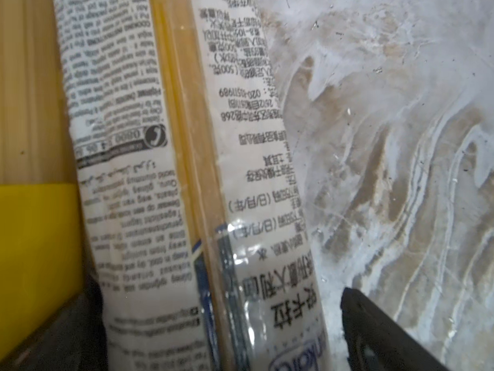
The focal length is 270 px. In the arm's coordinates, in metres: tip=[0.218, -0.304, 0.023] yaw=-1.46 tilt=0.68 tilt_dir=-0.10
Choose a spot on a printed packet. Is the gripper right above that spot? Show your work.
Printed packet: at (172, 151)
Spot straight below the gripper: (216, 312)
Gap right in the image ≈ -0.017 m
Gap up in the image ≈ 0.049 m
Image right, in the arm's axes = (cos(yaw), sin(yaw)) = (cos(-1.46), sin(-1.46)) = (0.111, -0.994)
Image up, in the arm's axes = (-sin(yaw), cos(yaw)) = (0.994, 0.111)
Move = gap right · image right + gap up · image up = -0.017 · (0.111, -0.994) + 0.049 · (0.994, 0.111) = (0.047, 0.022) m
Target = tip + move = (0.218, -0.304) + (0.047, 0.022) = (0.265, -0.282) m
Length of the move = √(0.047² + 0.022²) = 0.052 m
Lined up (within 0.02 m)? 0.052 ≥ 0.02, so no
